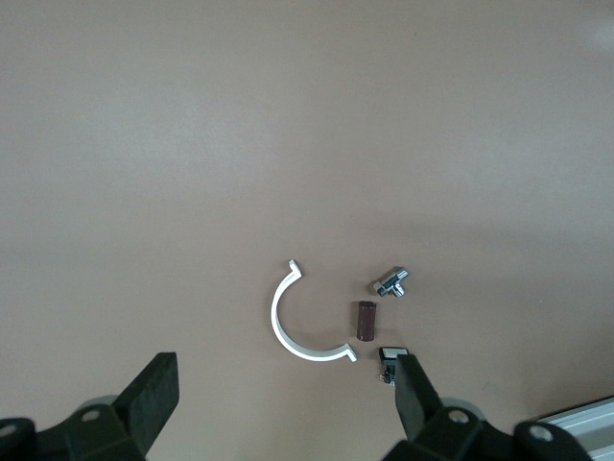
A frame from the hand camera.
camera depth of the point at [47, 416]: 65.8 cm.
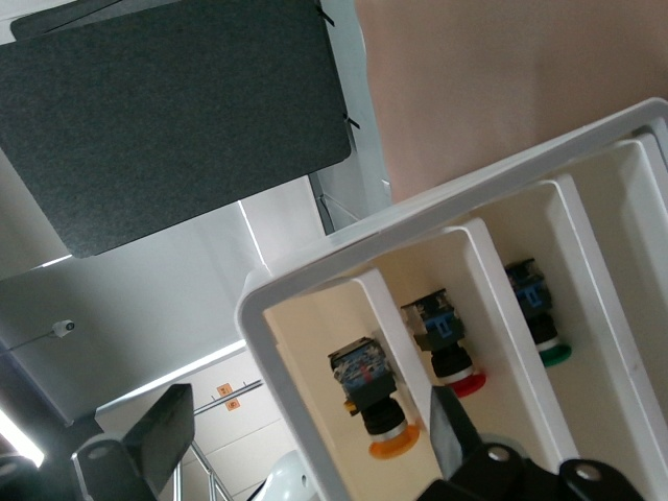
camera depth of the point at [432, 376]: 31.4 cm.
